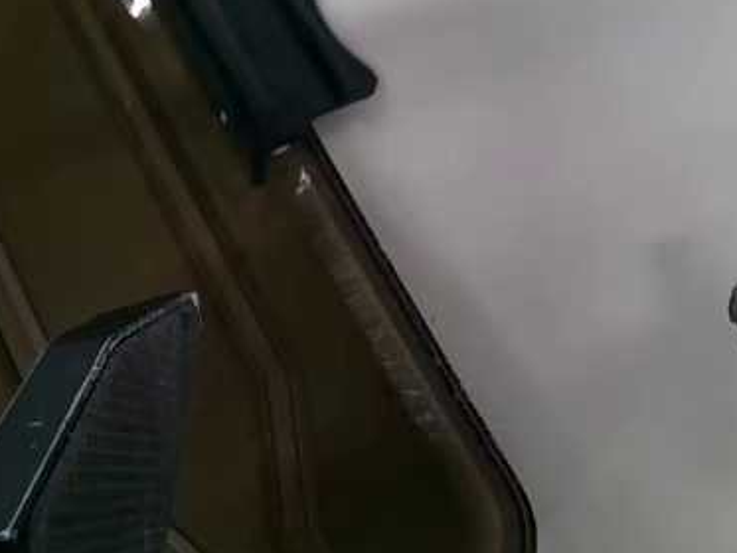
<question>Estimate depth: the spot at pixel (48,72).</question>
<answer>138mm</answer>
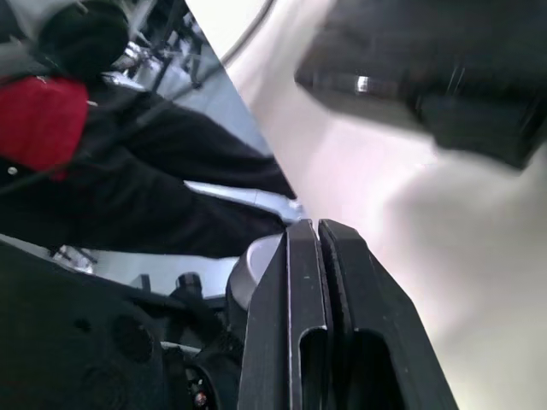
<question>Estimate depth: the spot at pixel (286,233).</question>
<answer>81mm</answer>
